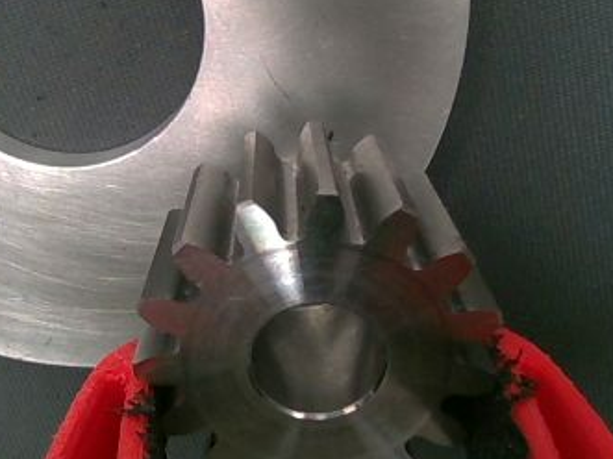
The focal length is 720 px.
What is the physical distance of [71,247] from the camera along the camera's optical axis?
5.09 inches

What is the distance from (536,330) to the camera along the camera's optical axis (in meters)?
0.150

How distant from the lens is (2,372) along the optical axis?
0.147 metres

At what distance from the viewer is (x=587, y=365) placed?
0.154m

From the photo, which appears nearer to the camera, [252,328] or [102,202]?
[252,328]

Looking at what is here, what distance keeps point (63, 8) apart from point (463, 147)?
0.074 metres

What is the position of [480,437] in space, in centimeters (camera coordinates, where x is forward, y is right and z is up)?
(8.7, 2.0, -2.4)

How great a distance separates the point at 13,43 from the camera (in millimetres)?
118

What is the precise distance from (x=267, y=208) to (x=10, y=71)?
6.6 centimetres

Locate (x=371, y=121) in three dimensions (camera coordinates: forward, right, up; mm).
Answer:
(121, 11, 18)

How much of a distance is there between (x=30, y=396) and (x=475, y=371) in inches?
4.10

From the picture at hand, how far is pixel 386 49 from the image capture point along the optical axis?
0.382 feet

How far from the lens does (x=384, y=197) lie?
8.2 centimetres

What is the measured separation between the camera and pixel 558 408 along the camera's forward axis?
81mm

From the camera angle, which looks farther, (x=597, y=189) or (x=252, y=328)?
(x=597, y=189)

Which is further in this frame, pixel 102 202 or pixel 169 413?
pixel 102 202

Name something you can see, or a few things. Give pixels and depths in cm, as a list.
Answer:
- planetary gear (300, 261): 7.8 cm

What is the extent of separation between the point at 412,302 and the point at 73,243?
73 millimetres
